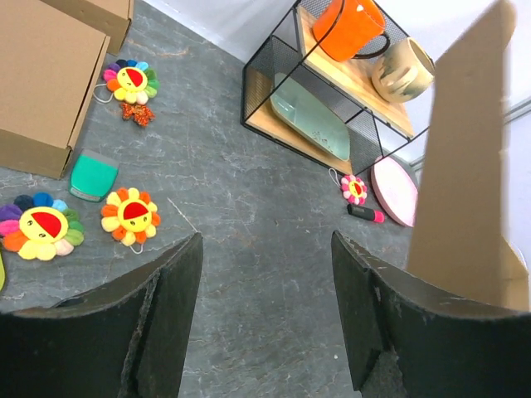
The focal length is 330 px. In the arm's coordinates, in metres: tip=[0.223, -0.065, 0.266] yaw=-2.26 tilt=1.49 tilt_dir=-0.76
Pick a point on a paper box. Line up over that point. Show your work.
Paper box: pixel (52, 53)
Going straight down, the gripper lands at: (110, 333)
Error right in the picture ≈ -0.143 m
Error up in the picture ≈ 0.252 m
Picture right, in the arm's axes = (cos(yaw), sin(yaw)) = (cos(-2.26), sin(-2.26)) = (-0.636, -0.772)
Picture up, in the arm's axes = (-sin(yaw), cos(yaw)) = (0.772, -0.636)
Move = error right × picture right + error up × picture up = -0.143 × (-0.636, -0.772) + 0.252 × (0.772, -0.636) = (0.285, -0.050) m
Goal = tip + move = (0.223, -0.065) + (0.285, -0.050) = (0.508, -0.115) m
Length of the move = √(0.285² + (-0.050)²) = 0.289 m
Lined up to begin with (within 0.02 m)? 0.289 ≥ 0.02, so no
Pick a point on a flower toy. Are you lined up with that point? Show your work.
Flower toy: pixel (43, 230)
Going straight down, the gripper lands at: (110, 333)
Error right in the picture ≈ -0.087 m
Error up in the picture ≈ 0.079 m
Picture right, in the arm's axes = (cos(yaw), sin(yaw)) = (cos(-2.26), sin(-2.26)) = (-0.636, -0.772)
Picture up, in the arm's axes = (-sin(yaw), cos(yaw)) = (0.772, -0.636)
Move = error right × picture right + error up × picture up = -0.087 × (-0.636, -0.772) + 0.079 × (0.772, -0.636) = (0.116, 0.017) m
Goal = tip + move = (0.223, -0.065) + (0.116, 0.017) = (0.339, -0.048) m
Length of the move = √(0.116² + 0.017²) = 0.117 m
Lined up (within 0.02 m)? 0.117 ≥ 0.02, so no
